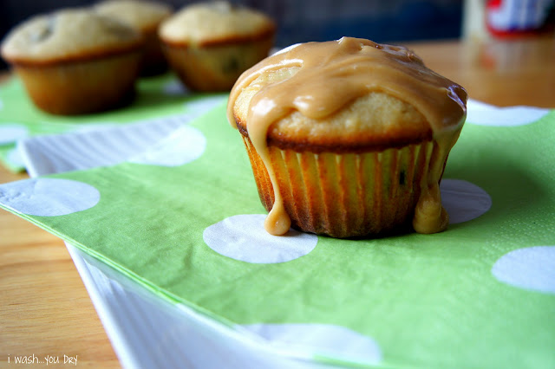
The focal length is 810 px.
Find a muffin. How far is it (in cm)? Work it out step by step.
Position in the image: (349, 138)
Edge pixels: (227, 108), (446, 160)
Span in pixels = √((446 - 227)² + (160 - 108)²) = 225 px
Actual span ≈ 7.1 cm
Depth = focal length × actual span / span in pixels = 810 × 7.1 / 225 = 25.6 cm
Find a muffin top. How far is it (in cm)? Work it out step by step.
Position in the image: (344, 98)
Edge pixels: (230, 96), (466, 100)
Span in pixels = √((466 - 230)² + (100 - 96)²) = 236 px
Actual span ≈ 7.3 cm
Depth = focal length × actual span / span in pixels = 810 × 7.3 / 236 = 25.1 cm
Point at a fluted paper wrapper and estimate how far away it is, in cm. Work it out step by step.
Position in the image: (345, 188)
Edge pixels: (257, 184), (420, 188)
Span in pixels = √((420 - 257)² + (188 - 184)²) = 163 px
Actual span ≈ 5.3 cm
Depth = focal length × actual span / span in pixels = 810 × 5.3 / 163 = 26.3 cm
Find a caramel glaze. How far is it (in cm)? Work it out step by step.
Position in the image: (340, 89)
Edge pixels: (238, 80), (460, 129)
Span in pixels = √((460 - 238)² + (129 - 80)²) = 227 px
Actual span ≈ 7.1 cm
Depth = focal length × actual span / span in pixels = 810 × 7.1 / 227 = 25.3 cm
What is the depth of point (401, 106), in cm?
24.7
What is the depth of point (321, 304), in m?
0.221
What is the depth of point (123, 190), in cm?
29.7
